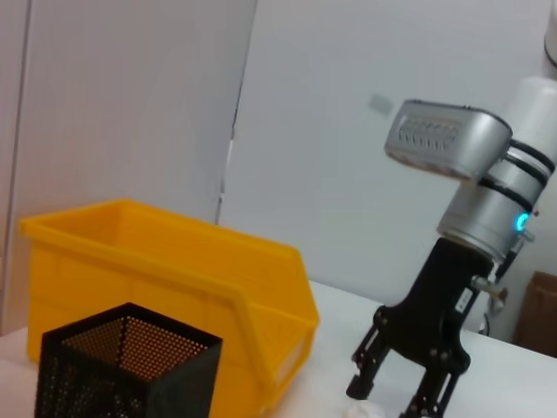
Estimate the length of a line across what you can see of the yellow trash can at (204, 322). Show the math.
True size ≈ 24.0 cm
Opposite edges: (29, 272), (310, 353)
Size in the image = √((310 − 29)² + (353 − 272)²) = 292 px
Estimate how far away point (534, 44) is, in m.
0.762
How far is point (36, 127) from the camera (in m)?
0.501
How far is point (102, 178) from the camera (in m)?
0.606
